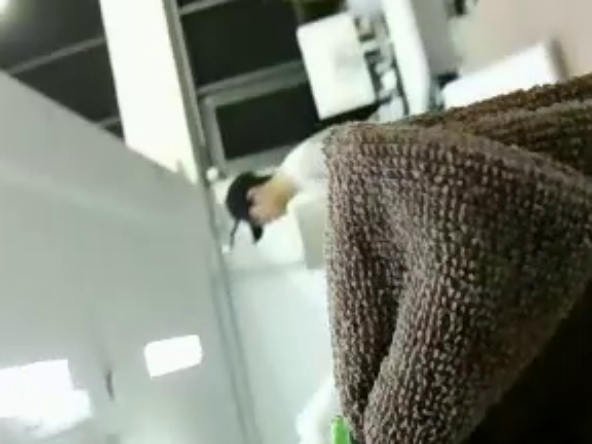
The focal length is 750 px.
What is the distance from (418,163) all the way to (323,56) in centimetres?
502.0

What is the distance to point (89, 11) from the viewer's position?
17.013 feet

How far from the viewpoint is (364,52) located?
4.96m

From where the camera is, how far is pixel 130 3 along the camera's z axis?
520.6 cm

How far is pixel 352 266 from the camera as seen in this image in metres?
0.12

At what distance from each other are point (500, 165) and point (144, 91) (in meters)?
5.29

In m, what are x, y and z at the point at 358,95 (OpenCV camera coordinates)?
(0.427, -0.848, 4.984)

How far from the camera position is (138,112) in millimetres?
5183

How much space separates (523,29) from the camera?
687 mm

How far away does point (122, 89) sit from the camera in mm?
5182

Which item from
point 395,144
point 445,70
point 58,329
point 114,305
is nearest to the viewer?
point 395,144

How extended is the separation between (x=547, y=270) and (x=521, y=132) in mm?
24

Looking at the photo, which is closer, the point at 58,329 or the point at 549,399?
the point at 549,399

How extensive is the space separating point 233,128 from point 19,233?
108.14 inches

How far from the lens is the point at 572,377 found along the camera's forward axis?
0.12 m

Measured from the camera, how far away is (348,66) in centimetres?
497.8

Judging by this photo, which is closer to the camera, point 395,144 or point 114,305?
point 395,144

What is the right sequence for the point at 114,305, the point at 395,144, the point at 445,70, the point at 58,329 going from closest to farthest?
the point at 395,144 → the point at 445,70 → the point at 58,329 → the point at 114,305

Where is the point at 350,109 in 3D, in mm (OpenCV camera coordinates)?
(371, -751, 4996)

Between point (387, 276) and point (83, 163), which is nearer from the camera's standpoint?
point (387, 276)

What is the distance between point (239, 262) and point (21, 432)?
2858mm

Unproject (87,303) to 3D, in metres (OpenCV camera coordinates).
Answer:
(-1.026, 0.400, 3.586)

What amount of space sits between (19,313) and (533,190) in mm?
3083
